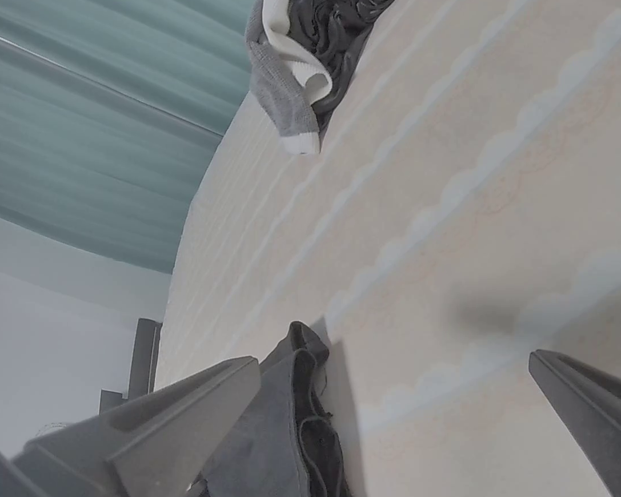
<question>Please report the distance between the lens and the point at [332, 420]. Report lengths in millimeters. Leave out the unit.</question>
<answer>182</answer>
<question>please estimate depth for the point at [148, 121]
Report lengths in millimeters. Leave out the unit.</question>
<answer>1619</answer>
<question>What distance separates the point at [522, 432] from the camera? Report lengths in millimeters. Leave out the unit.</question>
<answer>84</answer>
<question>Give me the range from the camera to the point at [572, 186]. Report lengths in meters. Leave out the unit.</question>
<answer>0.085</answer>
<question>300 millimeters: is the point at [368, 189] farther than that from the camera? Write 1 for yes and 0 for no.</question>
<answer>0</answer>
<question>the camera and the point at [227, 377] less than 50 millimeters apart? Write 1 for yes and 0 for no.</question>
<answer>0</answer>
